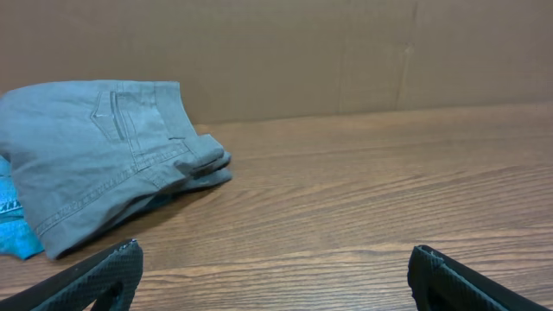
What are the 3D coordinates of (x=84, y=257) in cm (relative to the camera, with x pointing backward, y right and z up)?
(-30.4, -21.1, -11.1)

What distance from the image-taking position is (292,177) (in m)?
0.430

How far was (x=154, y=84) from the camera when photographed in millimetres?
461

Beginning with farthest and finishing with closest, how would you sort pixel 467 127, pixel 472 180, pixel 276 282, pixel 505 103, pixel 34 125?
pixel 505 103
pixel 467 127
pixel 472 180
pixel 34 125
pixel 276 282

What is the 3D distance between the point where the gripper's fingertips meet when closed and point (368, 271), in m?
0.225

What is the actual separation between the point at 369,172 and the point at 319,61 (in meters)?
0.269

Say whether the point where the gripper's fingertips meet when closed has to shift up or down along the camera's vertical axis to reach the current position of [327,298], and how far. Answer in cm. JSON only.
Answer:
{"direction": "down", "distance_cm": 9.9}

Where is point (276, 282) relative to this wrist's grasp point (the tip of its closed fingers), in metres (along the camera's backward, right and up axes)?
(-0.179, 0.000, -0.090)

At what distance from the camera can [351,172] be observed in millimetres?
439

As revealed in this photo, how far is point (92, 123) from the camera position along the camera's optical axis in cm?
34.1

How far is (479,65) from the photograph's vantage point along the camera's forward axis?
0.638 meters

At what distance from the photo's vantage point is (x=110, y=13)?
1.588 ft

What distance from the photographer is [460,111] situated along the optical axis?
2.131ft

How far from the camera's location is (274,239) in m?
0.323

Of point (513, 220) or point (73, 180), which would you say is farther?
point (513, 220)

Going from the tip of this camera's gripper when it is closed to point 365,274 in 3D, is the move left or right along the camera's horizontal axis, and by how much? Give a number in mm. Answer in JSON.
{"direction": "right", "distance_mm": 89}

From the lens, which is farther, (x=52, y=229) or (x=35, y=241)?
(x=35, y=241)

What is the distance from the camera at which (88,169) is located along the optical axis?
0.301 meters

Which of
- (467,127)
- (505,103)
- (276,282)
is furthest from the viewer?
(505,103)

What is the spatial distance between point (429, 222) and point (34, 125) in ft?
1.581

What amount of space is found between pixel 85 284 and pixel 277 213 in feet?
0.981

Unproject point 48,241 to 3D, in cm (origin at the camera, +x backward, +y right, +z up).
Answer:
(-28.8, -23.7, -8.9)

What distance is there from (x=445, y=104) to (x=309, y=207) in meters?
0.516

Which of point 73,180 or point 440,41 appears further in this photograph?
point 440,41

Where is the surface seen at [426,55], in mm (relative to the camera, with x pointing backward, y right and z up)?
(-608, 325, 219)

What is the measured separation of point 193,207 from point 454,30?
24.78 inches

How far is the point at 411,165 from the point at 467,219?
0.128 meters
